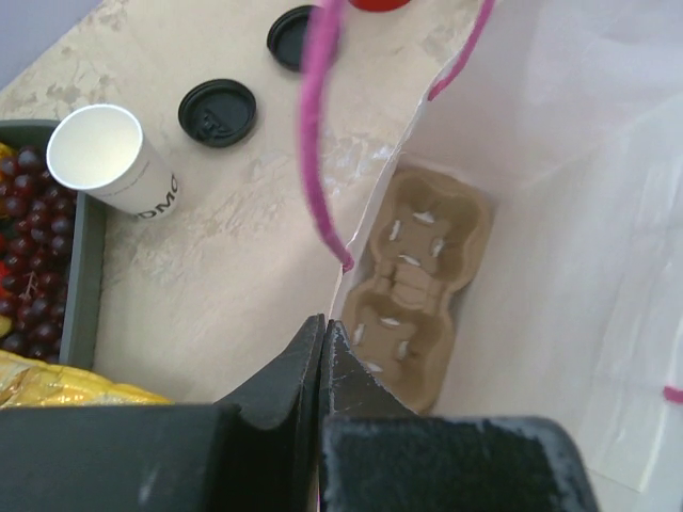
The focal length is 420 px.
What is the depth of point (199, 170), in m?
0.484
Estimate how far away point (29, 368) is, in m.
0.338
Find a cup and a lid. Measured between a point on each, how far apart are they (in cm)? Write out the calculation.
Cup: at (100, 155), depth: about 37.5 cm
Lid: at (217, 112), depth: about 49.8 cm
Gap in the image plane: about 10.6 cm
Depth gap = 49.8 - 37.5 = 12.3 cm
Total distance = sqrt(gap in the image plane^2 + depth gap^2) = sqrt(10.6^2 + 12.3^2) = 16.2 cm
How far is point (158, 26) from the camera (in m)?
0.553
